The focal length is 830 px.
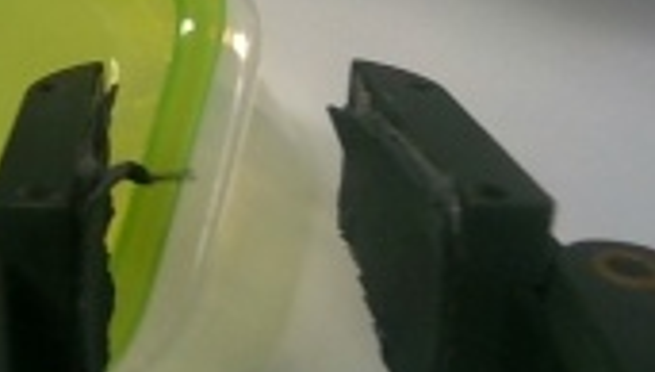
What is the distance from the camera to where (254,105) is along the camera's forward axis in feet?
0.590

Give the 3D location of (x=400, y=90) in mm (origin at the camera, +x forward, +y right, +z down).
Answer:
(101, 8, -11)

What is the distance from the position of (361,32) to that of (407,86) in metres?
0.074

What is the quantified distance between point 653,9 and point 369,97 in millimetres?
71

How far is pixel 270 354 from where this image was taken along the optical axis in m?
0.162

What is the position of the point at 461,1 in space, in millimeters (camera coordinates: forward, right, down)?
(165, 25, -36)

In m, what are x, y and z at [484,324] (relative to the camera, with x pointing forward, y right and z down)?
(0.082, 0.014, 0.012)

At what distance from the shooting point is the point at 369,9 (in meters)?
0.175

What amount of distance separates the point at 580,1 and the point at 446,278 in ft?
0.302

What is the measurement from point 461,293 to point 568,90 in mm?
81

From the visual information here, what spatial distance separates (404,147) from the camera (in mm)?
89

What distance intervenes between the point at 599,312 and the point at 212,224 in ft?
0.367

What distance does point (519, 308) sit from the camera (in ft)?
0.265

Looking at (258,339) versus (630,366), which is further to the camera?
(258,339)

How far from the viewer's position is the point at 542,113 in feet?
0.499

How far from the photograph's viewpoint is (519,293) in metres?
0.081

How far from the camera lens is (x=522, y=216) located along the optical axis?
0.079 metres

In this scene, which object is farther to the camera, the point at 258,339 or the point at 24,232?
the point at 258,339

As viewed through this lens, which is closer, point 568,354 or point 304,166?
point 568,354

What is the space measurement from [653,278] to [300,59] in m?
0.112

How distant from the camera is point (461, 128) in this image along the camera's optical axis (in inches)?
3.63
